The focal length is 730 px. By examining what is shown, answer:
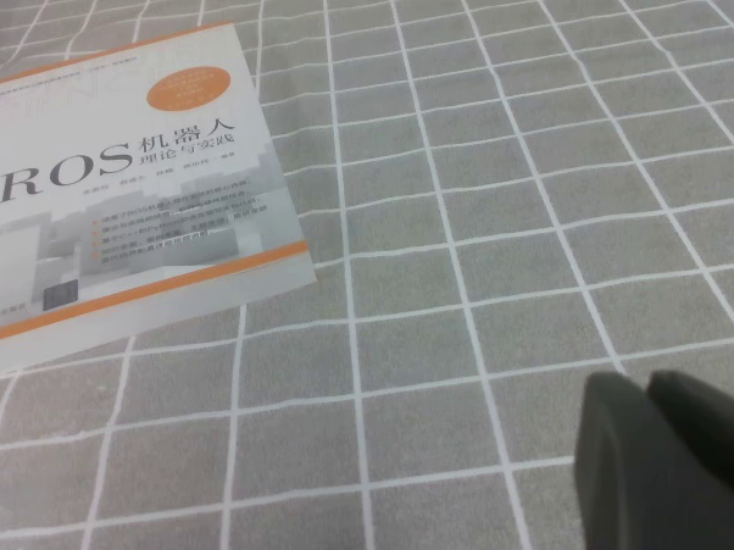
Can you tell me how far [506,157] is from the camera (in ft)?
1.151

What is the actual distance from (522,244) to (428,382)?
0.262ft

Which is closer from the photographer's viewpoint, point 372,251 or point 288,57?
point 372,251

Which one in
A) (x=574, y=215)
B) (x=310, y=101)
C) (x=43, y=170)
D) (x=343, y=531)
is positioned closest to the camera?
(x=343, y=531)

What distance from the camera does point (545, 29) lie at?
434mm

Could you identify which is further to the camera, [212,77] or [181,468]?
[212,77]

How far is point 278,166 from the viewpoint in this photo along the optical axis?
1.119 feet

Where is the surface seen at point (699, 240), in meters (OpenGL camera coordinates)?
(0.129, 0.013, -0.291)

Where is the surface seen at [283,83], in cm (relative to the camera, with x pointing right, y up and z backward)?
(-5.0, 11.4, -43.8)

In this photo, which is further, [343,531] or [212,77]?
[212,77]

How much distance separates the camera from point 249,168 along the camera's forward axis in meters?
0.340

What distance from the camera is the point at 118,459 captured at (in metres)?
0.261

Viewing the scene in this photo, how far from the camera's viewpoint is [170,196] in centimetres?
33.5

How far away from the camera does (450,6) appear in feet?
1.558

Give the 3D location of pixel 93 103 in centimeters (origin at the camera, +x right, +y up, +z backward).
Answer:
(-14.9, 9.4, -40.4)

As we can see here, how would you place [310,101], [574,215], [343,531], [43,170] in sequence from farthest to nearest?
1. [310,101]
2. [43,170]
3. [574,215]
4. [343,531]

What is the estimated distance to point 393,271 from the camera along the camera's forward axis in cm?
30.7

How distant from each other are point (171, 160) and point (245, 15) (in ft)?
0.651

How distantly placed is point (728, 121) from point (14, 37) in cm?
47.4

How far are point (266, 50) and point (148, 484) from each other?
1.006 feet

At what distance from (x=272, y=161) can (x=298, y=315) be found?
0.276 ft

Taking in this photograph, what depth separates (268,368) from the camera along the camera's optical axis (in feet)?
0.915

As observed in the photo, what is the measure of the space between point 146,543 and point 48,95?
28.3cm
